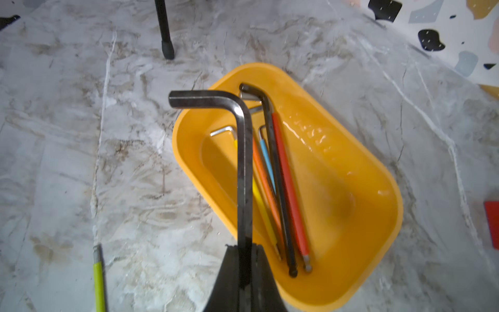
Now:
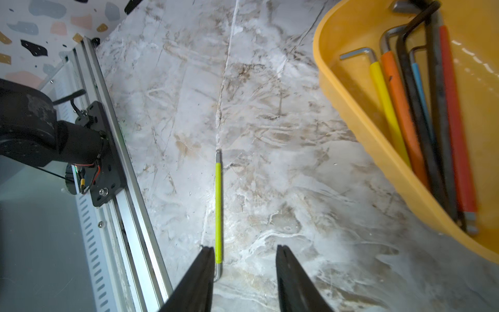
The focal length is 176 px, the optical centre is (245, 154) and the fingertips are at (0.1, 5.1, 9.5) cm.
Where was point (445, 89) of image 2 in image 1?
[280, 162]
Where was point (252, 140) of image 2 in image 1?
[137, 225]
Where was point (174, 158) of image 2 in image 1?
[33, 270]
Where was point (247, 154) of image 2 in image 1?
[133, 243]
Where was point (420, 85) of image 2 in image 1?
[267, 157]
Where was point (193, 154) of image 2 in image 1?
[62, 258]
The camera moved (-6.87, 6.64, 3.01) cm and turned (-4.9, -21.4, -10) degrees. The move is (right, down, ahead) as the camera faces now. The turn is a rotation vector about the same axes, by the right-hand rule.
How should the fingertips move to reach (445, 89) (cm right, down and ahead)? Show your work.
Match in image 1: (280, 162)
Lens distortion: small
Corrected for the turn = (280, 162) rotated by (4.9, 21.4, 10) degrees = (356, 160)
Parallax in x = 356 - 445 = -89 px
Pixels from centre = 356 - 245 = 111 px
Depth = (focal length × move right - pixels from centre × move ahead) / parallax = (176 × (-6.87) - 111 × 3.01) / (-89) = (-1209.12 - 334.11) / (-89) = -1543.23 / (-89) = 17.3 cm
Right of the camera ≈ 19.7 cm
Down from the camera ≈ -6.0 cm
Offset = (right, down, depth) - fingertips = (19.7, -6.0, 17.3) - (0.1, 5.1, 9.5) = (19.6, -11.1, 7.8) cm
Is that point where the fingertips would close? no
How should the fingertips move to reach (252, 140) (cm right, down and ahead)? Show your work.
Match in image 1: (137, 225)
Lens distortion: small, but non-square pixels can throw off triangulation
Depth by eye ≈ 24.8 cm
Right of the camera = (x - centre x) × depth / focal length = (252 - 245) × 24.8 / 176 = 1.0 cm
Down from the camera = (y - centre y) × depth / focal length = (140 - 154) × 24.8 / 176 = -2.0 cm
Offset = (right, down, depth) - fingertips = (1.0, -2.0, 24.8) - (0.1, 5.1, 9.5) = (0.9, -7.1, 15.3) cm
Is that point where the fingertips would close? no
